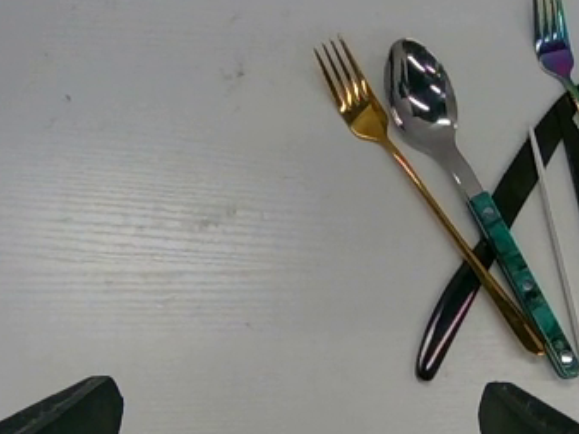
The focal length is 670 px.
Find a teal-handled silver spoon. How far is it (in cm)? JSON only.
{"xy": [417, 79], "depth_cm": 37.0}
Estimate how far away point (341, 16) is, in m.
0.393
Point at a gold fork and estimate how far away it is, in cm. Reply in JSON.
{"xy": [362, 110], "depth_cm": 38.1}
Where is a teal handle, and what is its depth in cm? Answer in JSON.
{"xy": [526, 290], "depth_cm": 36.9}
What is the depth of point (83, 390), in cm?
13.4
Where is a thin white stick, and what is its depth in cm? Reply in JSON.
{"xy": [538, 160], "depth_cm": 39.2}
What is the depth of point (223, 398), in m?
0.347
